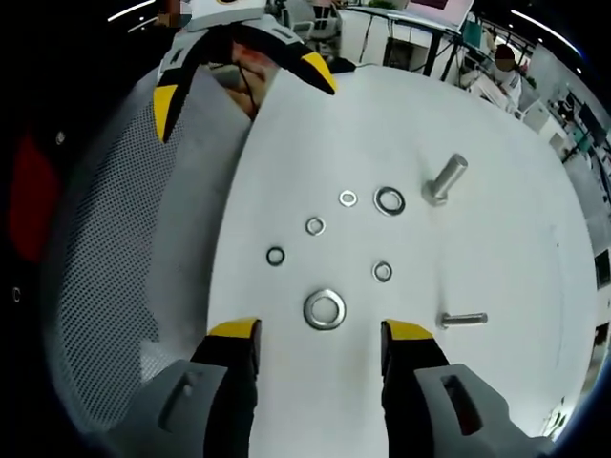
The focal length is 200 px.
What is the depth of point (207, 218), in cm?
20.2
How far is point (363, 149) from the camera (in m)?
0.229
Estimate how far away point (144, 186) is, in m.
0.134
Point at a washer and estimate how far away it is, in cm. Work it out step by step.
Pixel: (329, 295)
Edge pixels: (304, 309), (345, 309)
Apparent span = 345 - 304 = 41 px
Real span ~ 3.4 cm
Depth = focal length * real span / apparent span = 200 * 3.4 / 41 = 16.6 cm
